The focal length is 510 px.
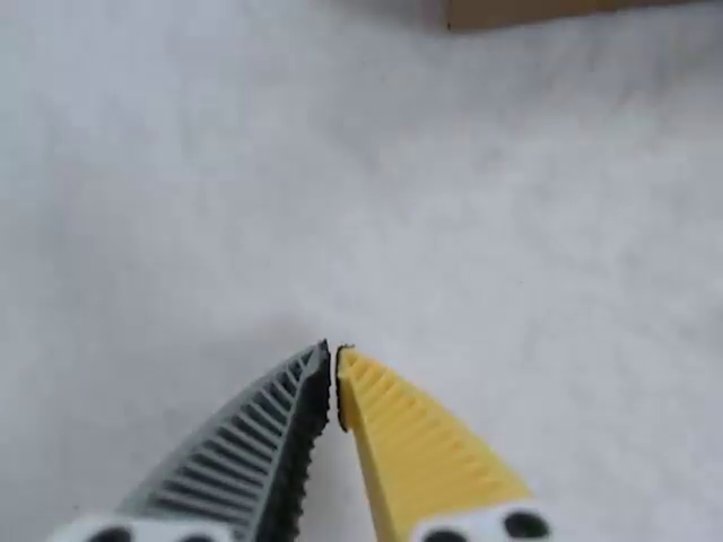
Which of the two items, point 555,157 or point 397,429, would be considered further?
point 555,157

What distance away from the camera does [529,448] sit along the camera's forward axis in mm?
133

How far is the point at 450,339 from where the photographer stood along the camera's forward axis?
0.14 meters

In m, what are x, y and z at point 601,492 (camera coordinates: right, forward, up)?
(0.059, 0.127, -0.055)

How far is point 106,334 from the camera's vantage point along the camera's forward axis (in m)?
0.16

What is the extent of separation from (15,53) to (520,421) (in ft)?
0.70

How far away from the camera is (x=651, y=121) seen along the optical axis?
5.63 inches

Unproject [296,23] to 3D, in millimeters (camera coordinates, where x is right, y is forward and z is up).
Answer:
(-22, 168, 81)

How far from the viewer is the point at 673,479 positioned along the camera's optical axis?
0.410ft

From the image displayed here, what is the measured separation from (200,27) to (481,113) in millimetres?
99

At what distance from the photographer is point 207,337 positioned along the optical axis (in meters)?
0.15

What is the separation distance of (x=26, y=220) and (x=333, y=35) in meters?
0.12

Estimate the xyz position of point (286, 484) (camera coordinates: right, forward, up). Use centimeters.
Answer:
(-1.4, 9.0, -3.8)

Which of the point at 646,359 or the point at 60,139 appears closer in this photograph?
the point at 646,359

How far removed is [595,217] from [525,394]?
0.171 feet

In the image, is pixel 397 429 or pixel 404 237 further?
pixel 404 237

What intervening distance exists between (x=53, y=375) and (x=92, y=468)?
0.104 feet

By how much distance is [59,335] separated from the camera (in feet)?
0.53

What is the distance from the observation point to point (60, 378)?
0.16 m

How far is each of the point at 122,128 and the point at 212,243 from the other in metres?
0.06

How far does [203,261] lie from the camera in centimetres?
15.7
